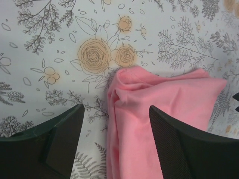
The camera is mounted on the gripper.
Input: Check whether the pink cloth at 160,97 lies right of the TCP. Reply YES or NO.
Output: YES.
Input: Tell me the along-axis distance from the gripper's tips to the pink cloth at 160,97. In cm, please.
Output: 3.1 cm.
